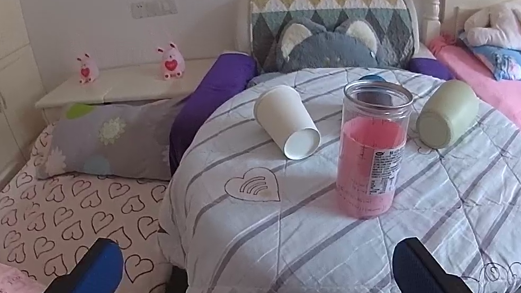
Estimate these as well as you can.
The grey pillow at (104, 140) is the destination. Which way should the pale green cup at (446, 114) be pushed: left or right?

Left.

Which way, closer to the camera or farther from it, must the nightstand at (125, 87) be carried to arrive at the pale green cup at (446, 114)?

Closer.

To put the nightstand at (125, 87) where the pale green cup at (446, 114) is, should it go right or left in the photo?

Right.

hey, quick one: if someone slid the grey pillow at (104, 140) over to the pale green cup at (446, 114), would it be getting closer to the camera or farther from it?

Closer.

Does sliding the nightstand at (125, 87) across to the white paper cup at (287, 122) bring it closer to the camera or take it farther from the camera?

Closer.

